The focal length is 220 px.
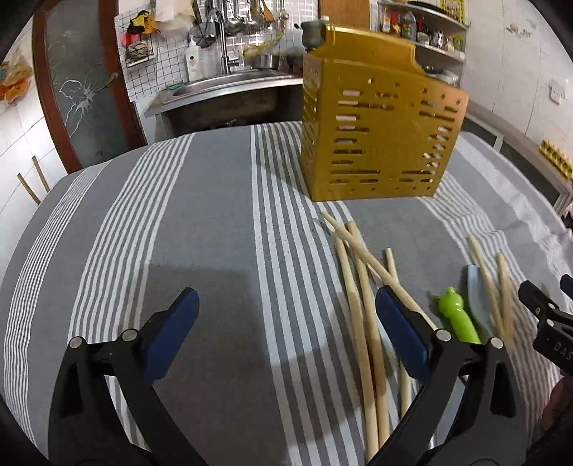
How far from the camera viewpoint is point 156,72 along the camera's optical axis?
0.84 m

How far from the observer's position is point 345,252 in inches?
6.37

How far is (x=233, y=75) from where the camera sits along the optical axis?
895 mm

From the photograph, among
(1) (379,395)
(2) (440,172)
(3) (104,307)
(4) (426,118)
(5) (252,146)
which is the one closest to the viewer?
(1) (379,395)

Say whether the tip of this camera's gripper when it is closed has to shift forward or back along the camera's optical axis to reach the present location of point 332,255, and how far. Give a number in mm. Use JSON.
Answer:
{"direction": "forward", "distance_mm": 33}

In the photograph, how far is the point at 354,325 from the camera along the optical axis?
0.406 ft

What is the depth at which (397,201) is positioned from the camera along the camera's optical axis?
20.4 centimetres

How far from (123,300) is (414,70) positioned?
1.189ft

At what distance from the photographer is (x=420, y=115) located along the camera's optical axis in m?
0.14

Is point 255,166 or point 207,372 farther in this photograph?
point 255,166

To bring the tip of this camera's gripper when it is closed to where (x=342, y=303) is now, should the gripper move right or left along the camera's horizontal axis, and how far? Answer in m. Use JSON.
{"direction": "right", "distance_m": 0.037}

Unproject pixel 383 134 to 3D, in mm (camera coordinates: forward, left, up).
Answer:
(159, -81, 78)

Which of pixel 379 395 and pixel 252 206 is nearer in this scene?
pixel 379 395

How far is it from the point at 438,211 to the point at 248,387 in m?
0.23

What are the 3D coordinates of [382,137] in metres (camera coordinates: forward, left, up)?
(0.162, -0.080, 0.076)

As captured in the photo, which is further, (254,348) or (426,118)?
(426,118)

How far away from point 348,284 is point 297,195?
10.4 cm

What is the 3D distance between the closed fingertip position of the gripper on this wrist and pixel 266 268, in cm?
3.0

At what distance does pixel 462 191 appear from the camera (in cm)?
21.4

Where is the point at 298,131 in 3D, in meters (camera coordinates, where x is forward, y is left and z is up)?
(0.306, -0.018, 0.143)

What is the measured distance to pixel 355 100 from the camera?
5.40 inches

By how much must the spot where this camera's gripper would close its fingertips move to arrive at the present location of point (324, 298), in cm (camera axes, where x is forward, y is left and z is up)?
(0.9, -2.6, -1.1)

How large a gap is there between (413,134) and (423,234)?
89 millimetres

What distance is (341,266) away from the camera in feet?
0.51

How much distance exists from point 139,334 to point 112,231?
0.17 metres

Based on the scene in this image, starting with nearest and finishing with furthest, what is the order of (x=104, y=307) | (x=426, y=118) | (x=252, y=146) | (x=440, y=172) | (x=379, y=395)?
(x=379, y=395) < (x=104, y=307) < (x=426, y=118) < (x=440, y=172) < (x=252, y=146)
